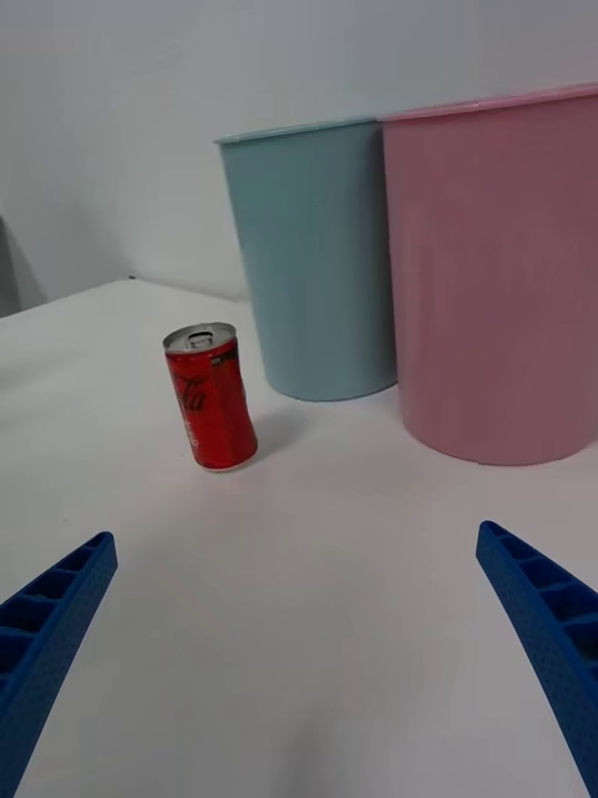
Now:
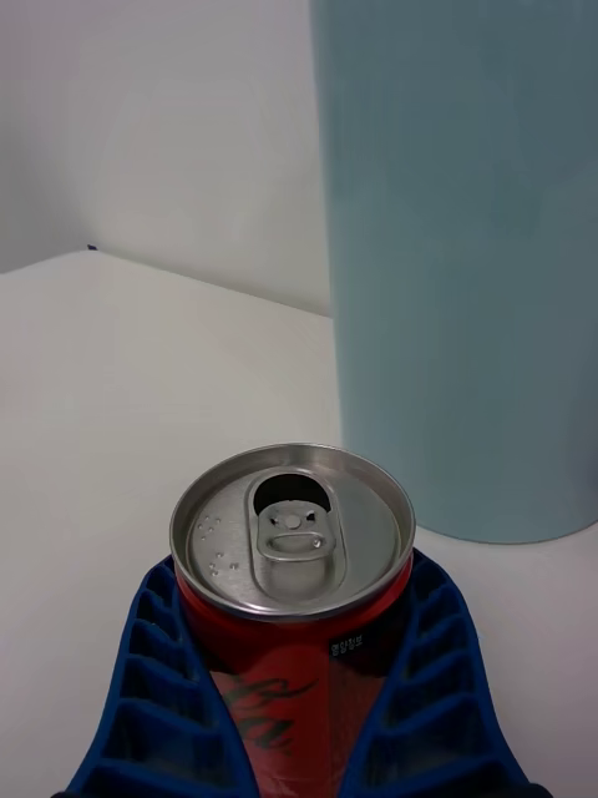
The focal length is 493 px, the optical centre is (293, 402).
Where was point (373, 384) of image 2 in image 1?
[262, 322]
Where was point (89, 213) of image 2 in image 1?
[129, 253]
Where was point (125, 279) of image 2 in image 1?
[153, 296]
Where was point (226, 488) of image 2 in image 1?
[179, 336]
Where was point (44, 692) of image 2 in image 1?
[108, 453]
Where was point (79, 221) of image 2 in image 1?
[122, 258]
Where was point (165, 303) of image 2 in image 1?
[178, 308]
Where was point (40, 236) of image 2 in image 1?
[93, 271]
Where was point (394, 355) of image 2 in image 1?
[265, 305]
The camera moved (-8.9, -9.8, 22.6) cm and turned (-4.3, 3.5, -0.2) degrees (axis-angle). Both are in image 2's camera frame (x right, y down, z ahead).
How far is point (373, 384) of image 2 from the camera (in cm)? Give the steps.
In image 1: (262, 322)
Lens distortion: small
With the camera's turn undone = (262, 322) rotated by (4.3, -3.5, 0.2) degrees = (231, 283)
Disparity in x = 231 - 373 = -142 px
Pixels from centre = 231 - 293 = -62 px
Depth = (focal length · move right - pixels from centre · move ahead) / disparity = (493 · (-8.9) - (-62) · 22.6) / (-142) = (-4387.7 - (-1401.2)) / (-142) = -2986.5 / (-142) = 21.0 cm
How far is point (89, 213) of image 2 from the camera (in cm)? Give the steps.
In image 1: (129, 253)
Lens distortion: small
With the camera's turn undone = (129, 253) rotated by (4.3, -3.5, 0.2) degrees = (91, 207)
Disparity in y = 207 - 213 = -6 px, too small to triangulate
Depth by eye ≈ 65.7 cm
